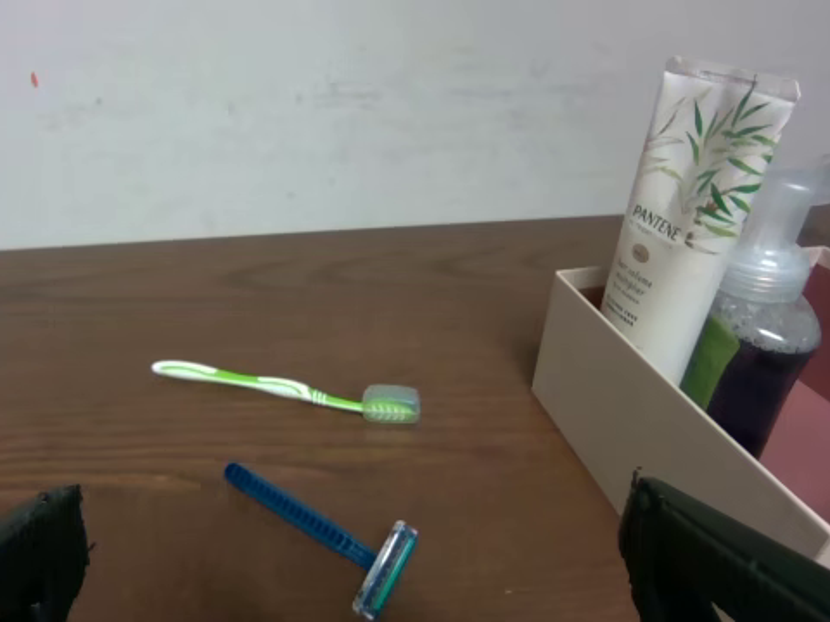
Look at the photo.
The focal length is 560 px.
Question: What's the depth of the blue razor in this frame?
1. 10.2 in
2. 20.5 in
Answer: 1. 10.2 in

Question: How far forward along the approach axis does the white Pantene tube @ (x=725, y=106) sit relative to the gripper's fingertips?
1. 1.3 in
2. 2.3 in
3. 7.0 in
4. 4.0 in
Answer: 3. 7.0 in

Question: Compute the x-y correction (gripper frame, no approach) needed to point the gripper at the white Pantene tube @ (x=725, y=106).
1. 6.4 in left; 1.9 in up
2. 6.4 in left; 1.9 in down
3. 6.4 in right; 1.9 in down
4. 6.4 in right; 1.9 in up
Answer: 4. 6.4 in right; 1.9 in up

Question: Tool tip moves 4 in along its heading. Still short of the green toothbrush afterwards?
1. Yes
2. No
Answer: 1. Yes

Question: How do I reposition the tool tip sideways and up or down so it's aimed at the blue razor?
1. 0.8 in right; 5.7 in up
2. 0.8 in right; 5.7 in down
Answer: 2. 0.8 in right; 5.7 in down

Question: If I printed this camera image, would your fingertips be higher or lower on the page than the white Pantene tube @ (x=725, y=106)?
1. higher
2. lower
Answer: 2. lower

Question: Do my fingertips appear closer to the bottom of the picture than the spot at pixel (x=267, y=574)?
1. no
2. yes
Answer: 1. no

